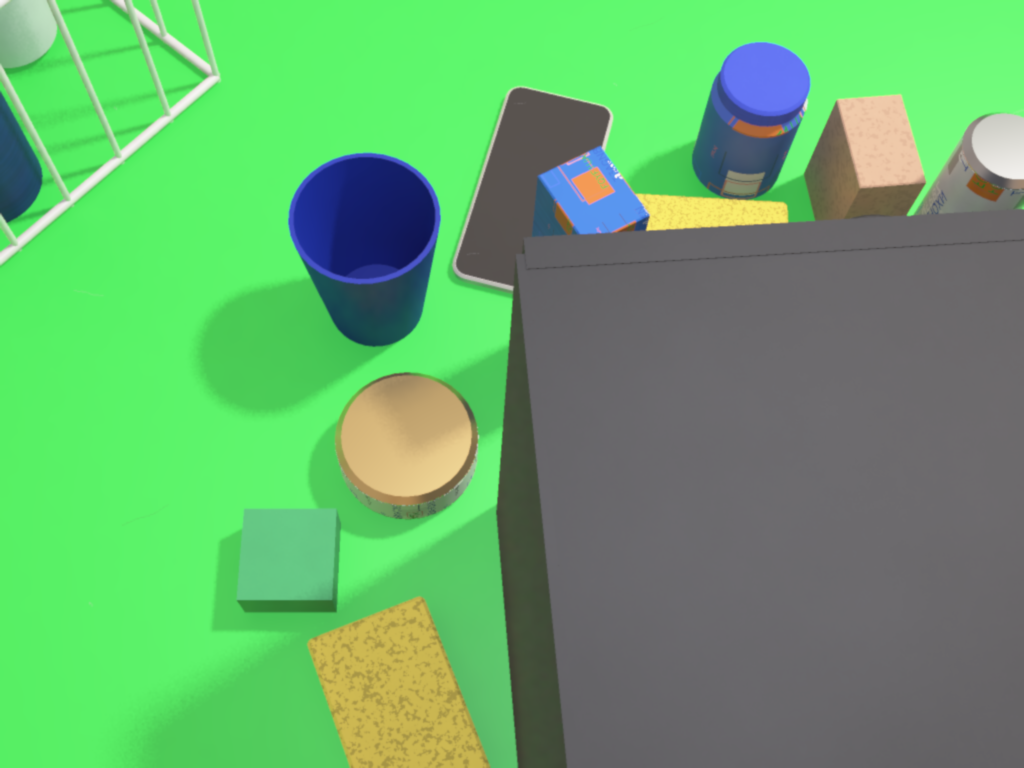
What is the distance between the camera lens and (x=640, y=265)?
477mm

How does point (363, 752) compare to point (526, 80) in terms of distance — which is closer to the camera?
point (363, 752)

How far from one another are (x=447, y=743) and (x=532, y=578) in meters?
0.222

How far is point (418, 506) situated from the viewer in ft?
2.420

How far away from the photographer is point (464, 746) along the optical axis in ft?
2.239

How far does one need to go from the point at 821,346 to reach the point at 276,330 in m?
0.435

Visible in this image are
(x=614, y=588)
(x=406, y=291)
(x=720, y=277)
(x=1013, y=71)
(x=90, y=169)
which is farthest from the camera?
(x=1013, y=71)

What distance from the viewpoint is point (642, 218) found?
0.632 m

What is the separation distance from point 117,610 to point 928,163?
610 millimetres

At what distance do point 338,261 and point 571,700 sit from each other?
0.453 metres

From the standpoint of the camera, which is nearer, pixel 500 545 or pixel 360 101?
pixel 500 545

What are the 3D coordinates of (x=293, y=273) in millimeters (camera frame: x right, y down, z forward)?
(-143, -72, 827)

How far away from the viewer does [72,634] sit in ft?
2.386

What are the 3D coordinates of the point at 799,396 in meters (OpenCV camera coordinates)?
(0.104, 0.005, 0.457)

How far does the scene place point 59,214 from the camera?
2.734 feet

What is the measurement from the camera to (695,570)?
43.0 centimetres

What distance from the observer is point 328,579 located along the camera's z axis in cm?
71.6
